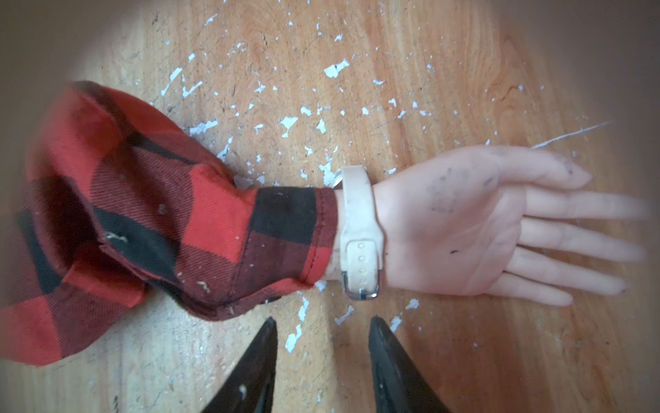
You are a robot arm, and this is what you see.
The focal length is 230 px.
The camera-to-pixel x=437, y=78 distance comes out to 18.2cm.
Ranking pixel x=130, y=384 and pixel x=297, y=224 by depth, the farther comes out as pixel x=130, y=384.
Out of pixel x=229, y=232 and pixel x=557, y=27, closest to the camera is pixel x=229, y=232.
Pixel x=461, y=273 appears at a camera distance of 13.8cm.
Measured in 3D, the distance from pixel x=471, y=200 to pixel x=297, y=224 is 8.9cm.
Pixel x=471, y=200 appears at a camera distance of 11.8cm.
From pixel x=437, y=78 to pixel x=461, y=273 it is 13.7cm.
